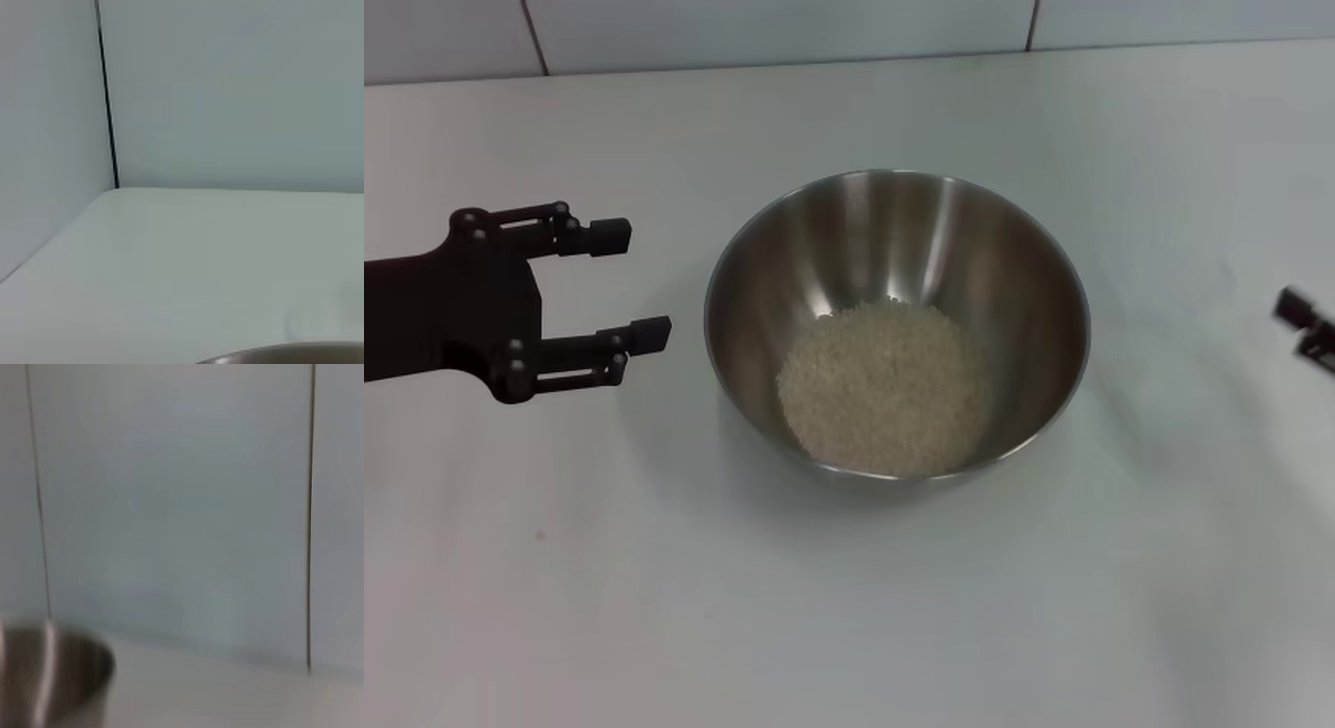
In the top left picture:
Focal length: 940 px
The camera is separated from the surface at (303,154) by 89.5 cm.
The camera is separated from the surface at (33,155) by 79.3 cm.
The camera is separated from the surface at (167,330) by 65.0 cm.
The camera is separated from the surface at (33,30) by 78.4 cm.
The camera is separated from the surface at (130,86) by 92.7 cm.
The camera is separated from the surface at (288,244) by 77.6 cm.
